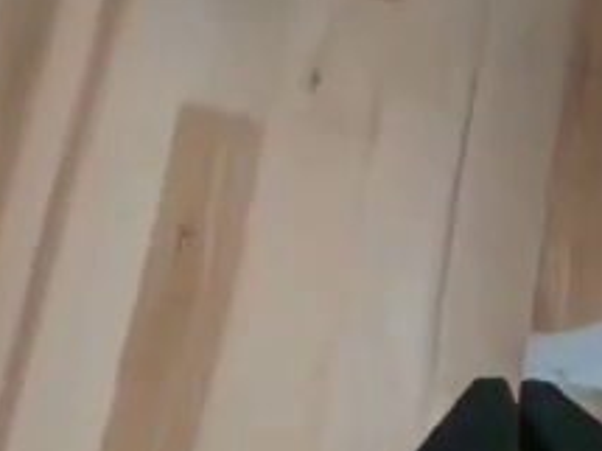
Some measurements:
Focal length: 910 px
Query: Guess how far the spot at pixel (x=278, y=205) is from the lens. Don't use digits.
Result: sixteen inches
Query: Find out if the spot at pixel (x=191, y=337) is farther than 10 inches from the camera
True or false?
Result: true
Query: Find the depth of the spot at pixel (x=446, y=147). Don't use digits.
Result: seventeen inches
